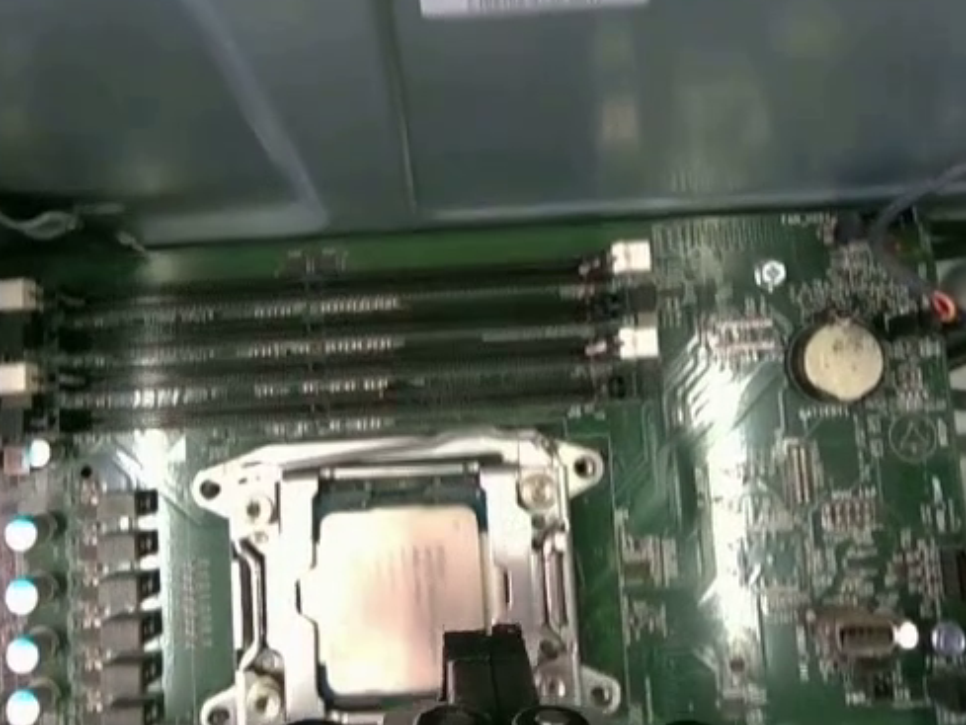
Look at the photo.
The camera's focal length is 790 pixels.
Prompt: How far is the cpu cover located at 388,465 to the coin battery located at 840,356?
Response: 0.12 m

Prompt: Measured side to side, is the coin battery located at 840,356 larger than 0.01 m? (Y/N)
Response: Y

